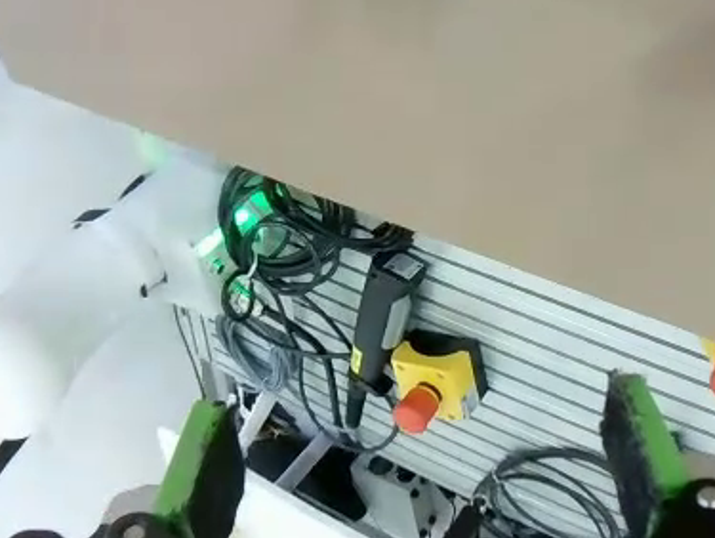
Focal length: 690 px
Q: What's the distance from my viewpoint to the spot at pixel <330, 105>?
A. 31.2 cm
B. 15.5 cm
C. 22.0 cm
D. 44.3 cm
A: D. 44.3 cm
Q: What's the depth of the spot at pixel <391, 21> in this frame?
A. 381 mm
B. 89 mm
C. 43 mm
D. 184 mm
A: A. 381 mm
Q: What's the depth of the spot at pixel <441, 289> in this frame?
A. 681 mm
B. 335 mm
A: A. 681 mm
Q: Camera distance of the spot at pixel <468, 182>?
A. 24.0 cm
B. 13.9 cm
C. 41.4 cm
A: C. 41.4 cm
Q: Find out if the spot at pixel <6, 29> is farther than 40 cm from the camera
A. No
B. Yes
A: B. Yes
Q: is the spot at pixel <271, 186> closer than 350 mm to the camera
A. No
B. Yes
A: A. No
